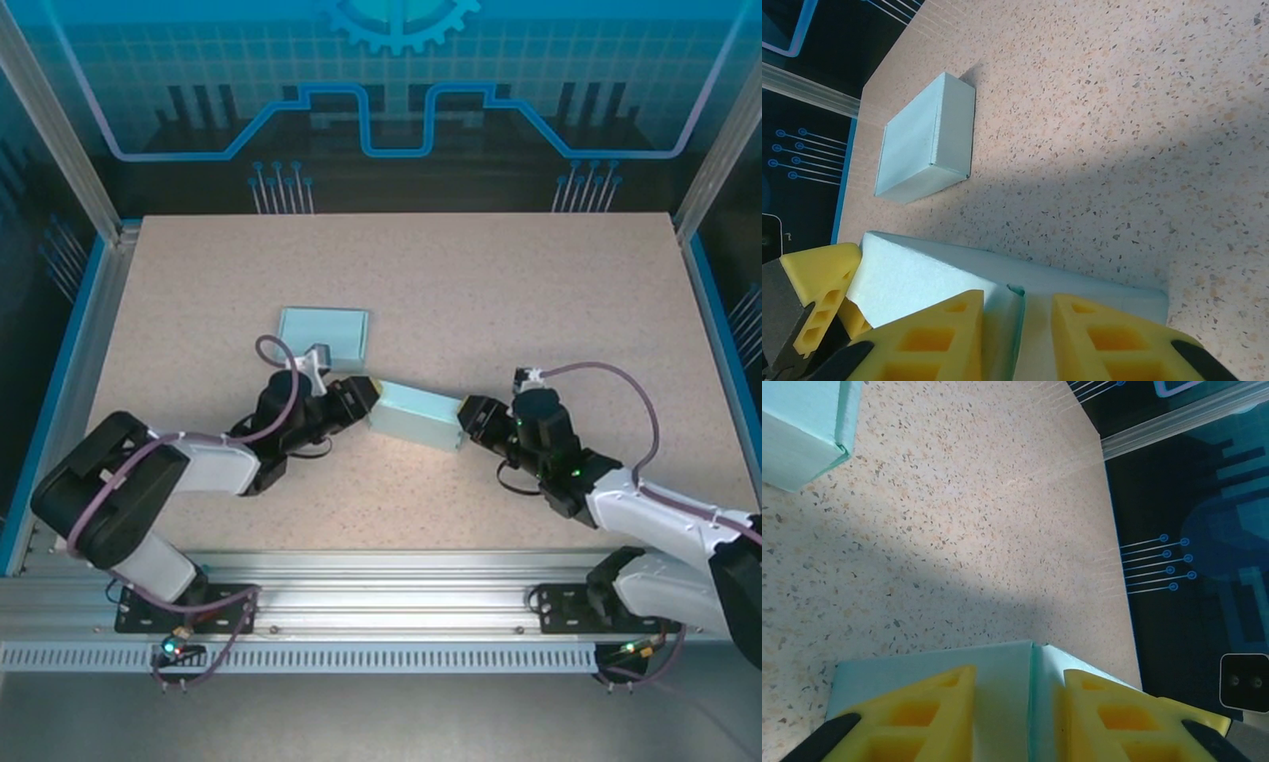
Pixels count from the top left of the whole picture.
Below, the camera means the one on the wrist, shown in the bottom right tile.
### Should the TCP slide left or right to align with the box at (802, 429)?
left

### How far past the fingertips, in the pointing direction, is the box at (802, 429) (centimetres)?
4.4 cm

